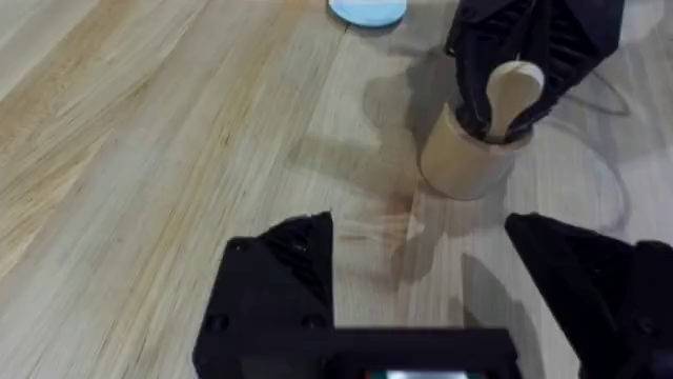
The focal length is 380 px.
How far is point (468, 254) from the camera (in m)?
0.26
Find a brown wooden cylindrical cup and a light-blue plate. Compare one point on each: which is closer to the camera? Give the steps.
Brown wooden cylindrical cup: at (466, 164), depth ≈ 25.2 cm
Light-blue plate: at (368, 15), depth ≈ 37.7 cm
Compare the depths: 25.2 < 37.7
Answer: brown wooden cylindrical cup
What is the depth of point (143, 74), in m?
0.32
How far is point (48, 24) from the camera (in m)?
0.34
